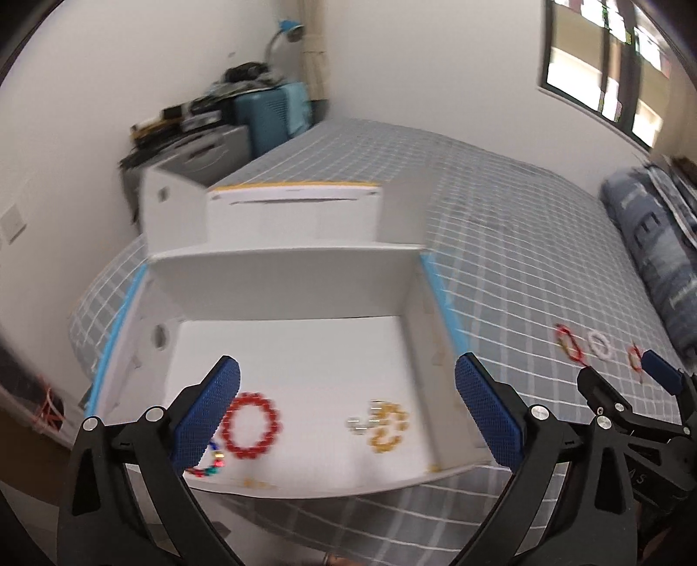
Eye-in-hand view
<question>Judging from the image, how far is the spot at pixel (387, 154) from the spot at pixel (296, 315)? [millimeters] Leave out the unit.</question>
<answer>781</answer>
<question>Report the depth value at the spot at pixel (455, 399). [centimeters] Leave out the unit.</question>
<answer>21.6</answer>
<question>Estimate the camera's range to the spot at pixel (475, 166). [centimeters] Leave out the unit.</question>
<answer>88.1</answer>
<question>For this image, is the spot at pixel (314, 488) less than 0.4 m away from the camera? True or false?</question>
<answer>True</answer>
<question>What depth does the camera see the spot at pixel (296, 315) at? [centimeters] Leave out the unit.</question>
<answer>35.7</answer>
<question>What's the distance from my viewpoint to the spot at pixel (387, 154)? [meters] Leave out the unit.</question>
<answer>0.894</answer>
